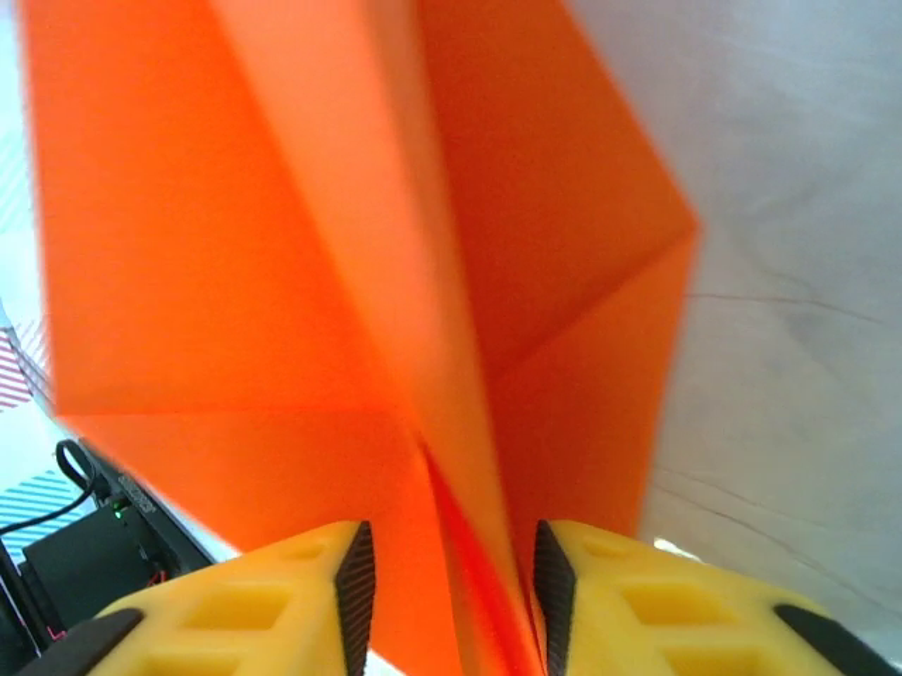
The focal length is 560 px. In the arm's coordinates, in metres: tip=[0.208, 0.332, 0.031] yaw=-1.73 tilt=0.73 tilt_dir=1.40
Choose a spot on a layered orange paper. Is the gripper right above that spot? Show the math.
Layered orange paper: at (368, 245)
Where the gripper would land: (470, 533)
Offset right in the picture ≈ -0.025 m
Offset up in the picture ≈ 0.046 m
Picture right, in the arm's axes = (cos(yaw), sin(yaw)) = (cos(-1.73), sin(-1.73)) = (-0.159, -0.987)
Picture up, in the arm's axes = (-sin(yaw), cos(yaw)) = (0.987, -0.159)
Move = offset right × picture right + offset up × picture up = -0.025 × (-0.159, -0.987) + 0.046 × (0.987, -0.159) = (0.049, 0.017) m
Goal = tip + move = (0.208, 0.332) + (0.049, 0.017) = (0.257, 0.349) m
Length of the move = √(0.049² + 0.017²) = 0.052 m
Lined up (within 0.02 m)? 0.052 ≥ 0.02, so no
